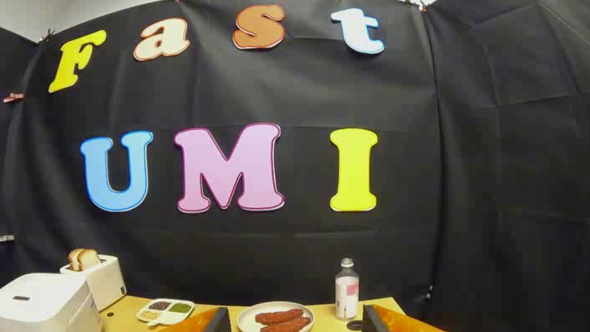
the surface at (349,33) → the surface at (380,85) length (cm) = 30.4
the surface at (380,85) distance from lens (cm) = 97.0
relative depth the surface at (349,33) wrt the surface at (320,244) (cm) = 13.1
